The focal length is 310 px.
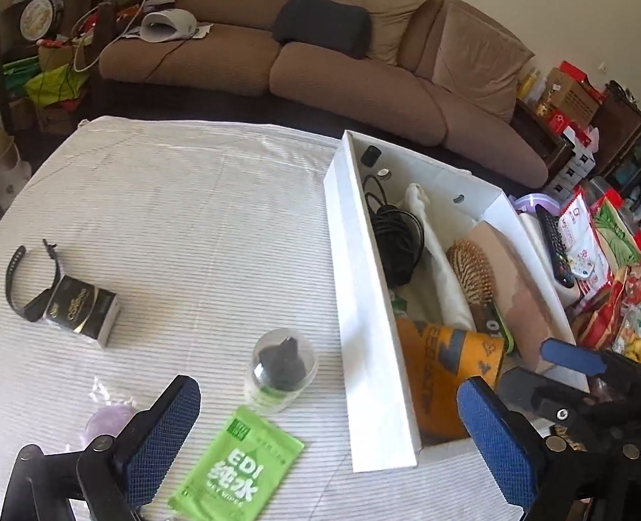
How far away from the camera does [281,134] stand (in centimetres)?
52.0

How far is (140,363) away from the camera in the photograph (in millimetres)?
250

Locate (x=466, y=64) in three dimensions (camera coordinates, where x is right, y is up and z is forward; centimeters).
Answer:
(68.9, 96.7, 117.1)

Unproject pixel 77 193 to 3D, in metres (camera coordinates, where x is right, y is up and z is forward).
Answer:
(-0.343, 0.102, 0.336)

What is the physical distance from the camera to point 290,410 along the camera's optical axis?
0.268m

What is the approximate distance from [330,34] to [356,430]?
129.5 centimetres

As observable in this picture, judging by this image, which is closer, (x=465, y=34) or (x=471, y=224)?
(x=471, y=224)

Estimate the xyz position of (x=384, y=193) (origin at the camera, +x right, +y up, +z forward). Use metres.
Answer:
(0.093, 0.098, 0.444)

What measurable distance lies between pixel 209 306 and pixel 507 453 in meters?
0.298

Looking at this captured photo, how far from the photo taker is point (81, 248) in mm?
295

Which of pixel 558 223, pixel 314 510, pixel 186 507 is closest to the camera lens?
pixel 186 507

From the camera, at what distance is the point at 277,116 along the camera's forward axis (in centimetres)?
93.8

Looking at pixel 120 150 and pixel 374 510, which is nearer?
pixel 374 510

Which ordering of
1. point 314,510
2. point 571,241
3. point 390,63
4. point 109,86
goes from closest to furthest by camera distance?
point 314,510
point 571,241
point 109,86
point 390,63

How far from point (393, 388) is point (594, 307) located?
0.486 meters

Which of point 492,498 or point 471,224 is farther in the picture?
point 471,224

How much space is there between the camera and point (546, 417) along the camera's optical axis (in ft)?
0.333

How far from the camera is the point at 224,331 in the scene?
0.298 metres

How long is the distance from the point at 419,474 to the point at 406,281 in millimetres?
217

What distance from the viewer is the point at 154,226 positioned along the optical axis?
0.346 meters

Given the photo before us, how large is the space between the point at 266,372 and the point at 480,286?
0.965ft

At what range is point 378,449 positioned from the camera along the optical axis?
205 mm

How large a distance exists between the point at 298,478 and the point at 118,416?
0.169 metres
